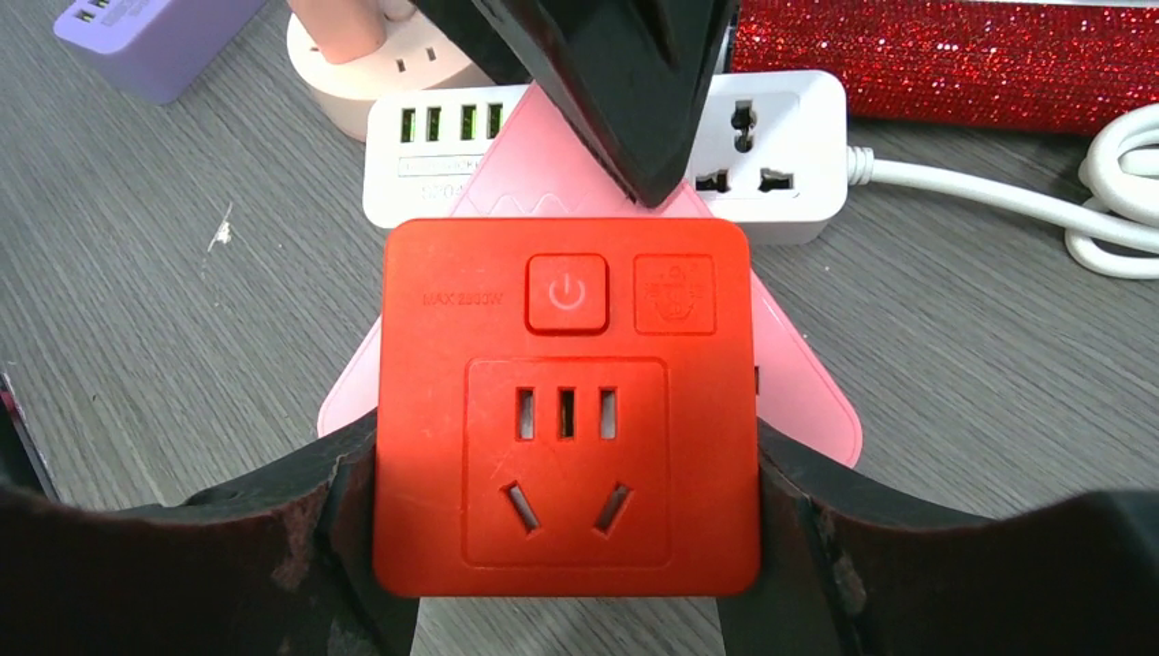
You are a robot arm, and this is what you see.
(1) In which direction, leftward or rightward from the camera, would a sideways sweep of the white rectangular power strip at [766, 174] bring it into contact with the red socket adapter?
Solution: leftward
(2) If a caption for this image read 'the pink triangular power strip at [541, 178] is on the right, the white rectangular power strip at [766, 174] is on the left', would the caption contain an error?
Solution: yes
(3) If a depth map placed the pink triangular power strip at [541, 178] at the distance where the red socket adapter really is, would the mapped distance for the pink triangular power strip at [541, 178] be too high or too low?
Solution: too low
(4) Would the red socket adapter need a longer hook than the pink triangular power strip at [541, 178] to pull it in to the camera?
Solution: no
